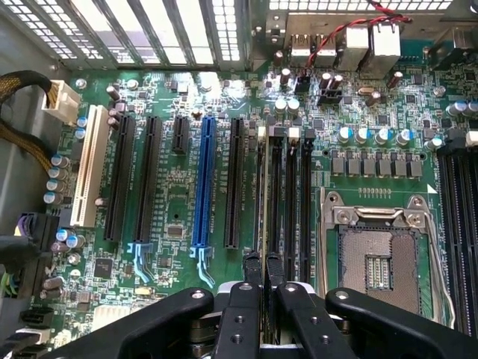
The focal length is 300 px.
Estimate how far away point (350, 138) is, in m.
0.205
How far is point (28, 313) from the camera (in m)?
0.190
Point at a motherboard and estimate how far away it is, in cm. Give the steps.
Pixel: (222, 166)
Edges: (49, 203), (444, 182)
Size in pixels = √((444 - 49)² + (203 - 182)²) = 396 px
Actual size ≈ 27.0 cm
Distance from the camera = focal length · actual size / size in pixels = 300 · 27.0 / 396 = 20.5 cm
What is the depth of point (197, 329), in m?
0.097
